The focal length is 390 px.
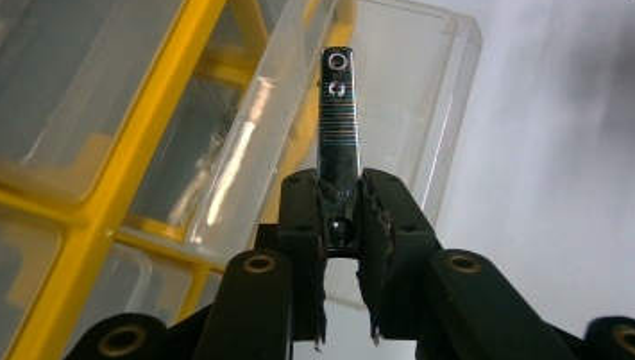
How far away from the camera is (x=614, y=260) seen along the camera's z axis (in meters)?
0.304

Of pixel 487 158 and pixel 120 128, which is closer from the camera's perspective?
pixel 120 128

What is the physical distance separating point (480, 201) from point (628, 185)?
0.117 metres

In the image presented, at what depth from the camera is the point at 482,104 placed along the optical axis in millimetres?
353

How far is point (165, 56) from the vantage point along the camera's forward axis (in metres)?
0.136

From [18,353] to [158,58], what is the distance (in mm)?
102

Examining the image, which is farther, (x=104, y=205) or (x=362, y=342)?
(x=362, y=342)

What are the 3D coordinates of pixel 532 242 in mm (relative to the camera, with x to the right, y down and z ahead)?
(170, 50, 313)

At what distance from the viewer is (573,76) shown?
1.161ft

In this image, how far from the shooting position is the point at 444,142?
0.140m

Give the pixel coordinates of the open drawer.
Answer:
(389, 90)

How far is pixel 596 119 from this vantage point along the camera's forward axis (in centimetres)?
34.0

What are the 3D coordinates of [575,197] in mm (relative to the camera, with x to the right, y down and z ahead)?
(209, 15, 321)

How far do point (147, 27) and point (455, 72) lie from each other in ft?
0.374

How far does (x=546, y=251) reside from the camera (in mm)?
310

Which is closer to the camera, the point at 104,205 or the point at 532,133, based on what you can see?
the point at 104,205

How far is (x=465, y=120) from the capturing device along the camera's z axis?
0.349 m

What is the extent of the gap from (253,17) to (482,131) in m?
0.234
